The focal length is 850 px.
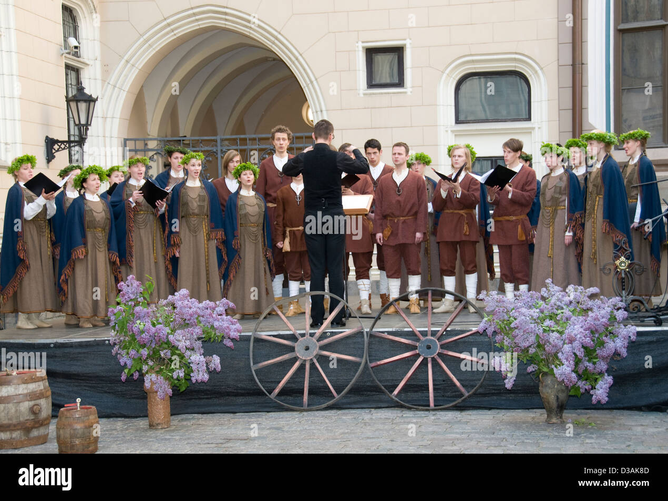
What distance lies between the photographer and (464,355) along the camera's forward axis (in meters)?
6.54

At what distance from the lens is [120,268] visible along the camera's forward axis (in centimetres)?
867

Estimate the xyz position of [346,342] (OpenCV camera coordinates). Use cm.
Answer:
(10, 73, 673)

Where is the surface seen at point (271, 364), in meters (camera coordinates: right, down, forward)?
(-0.50, 0.91, 6.82)

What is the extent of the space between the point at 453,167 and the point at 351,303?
2.06m

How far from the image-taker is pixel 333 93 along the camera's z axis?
1177cm

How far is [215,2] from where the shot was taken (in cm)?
1208

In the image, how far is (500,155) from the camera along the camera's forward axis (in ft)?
38.7

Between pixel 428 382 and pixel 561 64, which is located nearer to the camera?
pixel 428 382

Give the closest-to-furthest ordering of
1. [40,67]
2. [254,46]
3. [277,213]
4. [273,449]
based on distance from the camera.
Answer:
1. [273,449]
2. [277,213]
3. [40,67]
4. [254,46]

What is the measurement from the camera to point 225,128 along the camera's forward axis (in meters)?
19.0

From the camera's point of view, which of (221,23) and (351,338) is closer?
(351,338)

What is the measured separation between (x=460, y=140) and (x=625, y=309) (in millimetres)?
5197

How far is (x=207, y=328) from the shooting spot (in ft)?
21.0

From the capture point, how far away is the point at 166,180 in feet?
29.2

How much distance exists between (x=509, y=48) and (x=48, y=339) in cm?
725

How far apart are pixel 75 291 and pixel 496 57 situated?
6.39 metres

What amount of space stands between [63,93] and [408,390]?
6978mm

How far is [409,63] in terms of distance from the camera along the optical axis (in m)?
11.6

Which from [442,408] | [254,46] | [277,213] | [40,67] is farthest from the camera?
[254,46]

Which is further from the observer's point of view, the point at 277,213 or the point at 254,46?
the point at 254,46

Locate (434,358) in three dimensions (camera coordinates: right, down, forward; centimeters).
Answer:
(78, 83, 659)

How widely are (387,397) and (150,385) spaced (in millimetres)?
1848
